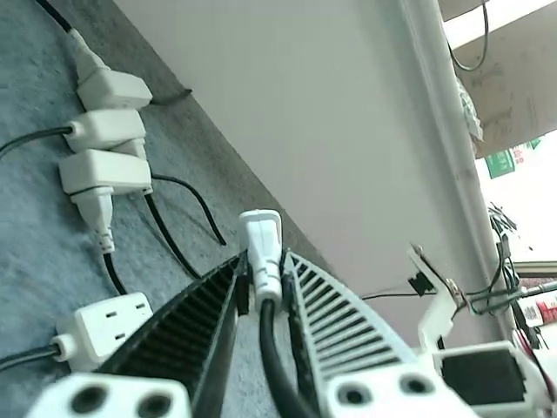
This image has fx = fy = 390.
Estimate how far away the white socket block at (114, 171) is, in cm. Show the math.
Real span ≈ 5.4 cm
Endpoints: (60, 171), (150, 171)
Span in pixels = 150 − 60 = 90 px
Depth = focal length × real span / span in pixels = 390 × 5.4 / 90 = 23.4 cm
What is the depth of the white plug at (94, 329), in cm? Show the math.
Real span ≈ 4.9 cm
Endpoints: (62, 361), (132, 293)
Span in pixels = √((132 − 62)² + (361 − 293)²) = 98 px
Depth = focal length × real span / span in pixels = 390 × 4.9 / 98 = 19.5 cm
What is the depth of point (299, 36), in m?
0.416
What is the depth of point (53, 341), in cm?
18.7
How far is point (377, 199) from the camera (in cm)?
59.1
